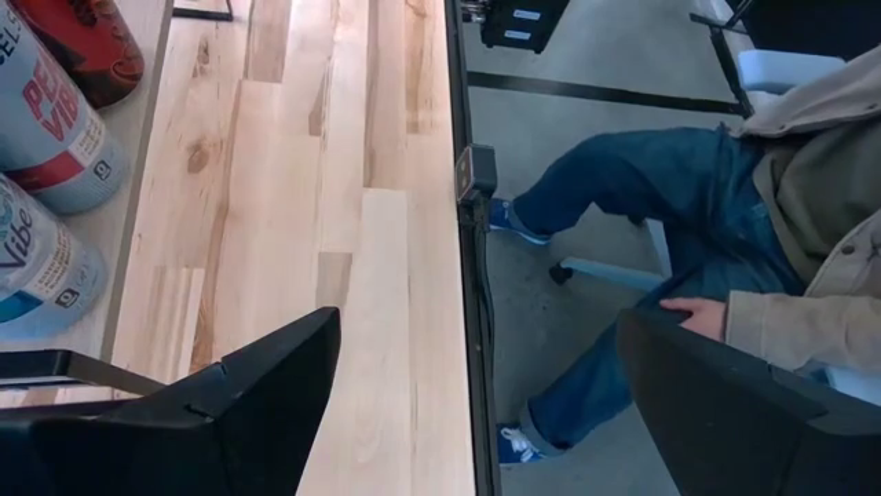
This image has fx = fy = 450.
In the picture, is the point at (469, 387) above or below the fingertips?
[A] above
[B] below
B
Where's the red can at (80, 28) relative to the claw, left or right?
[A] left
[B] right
A
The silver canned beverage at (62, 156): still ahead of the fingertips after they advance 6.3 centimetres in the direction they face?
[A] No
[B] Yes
B
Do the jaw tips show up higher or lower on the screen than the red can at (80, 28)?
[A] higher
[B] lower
B
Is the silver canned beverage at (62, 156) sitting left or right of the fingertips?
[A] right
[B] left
B
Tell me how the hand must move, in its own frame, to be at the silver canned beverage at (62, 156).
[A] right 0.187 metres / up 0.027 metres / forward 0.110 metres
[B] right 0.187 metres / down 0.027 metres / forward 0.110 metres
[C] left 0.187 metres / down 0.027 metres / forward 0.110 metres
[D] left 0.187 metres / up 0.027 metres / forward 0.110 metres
D
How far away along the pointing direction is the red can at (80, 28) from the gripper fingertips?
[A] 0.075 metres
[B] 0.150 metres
B
